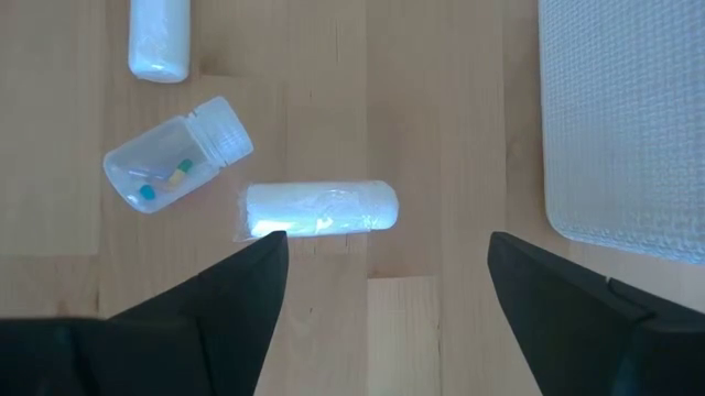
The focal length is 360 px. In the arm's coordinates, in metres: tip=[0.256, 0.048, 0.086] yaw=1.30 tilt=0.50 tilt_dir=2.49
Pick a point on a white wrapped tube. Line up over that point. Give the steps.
White wrapped tube: at (321, 209)
Spot straight below the gripper: (336, 249)
Gap right in the picture ≈ -0.012 m
Gap up in the picture ≈ 0.021 m
Picture right, in the arm's axes = (cos(yaw), sin(yaw)) = (cos(1.30), sin(1.30)) = (0.267, 0.964)
Picture up, in the arm's axes = (-sin(yaw), cos(yaw)) = (-0.964, 0.267)
Move = gap right · picture right + gap up · picture up = -0.012 · (0.267, 0.964) + 0.021 · (-0.964, 0.267) = (-0.023, -0.006) m
New position = tip + move = (0.256, 0.048) + (-0.023, -0.006) = (0.233, 0.042) m
Length of the move = √((-0.023)² + (-0.006)²) = 0.024 m
Lined up before the move (within 0.02 m)? 0.024 ≥ 0.02, so no
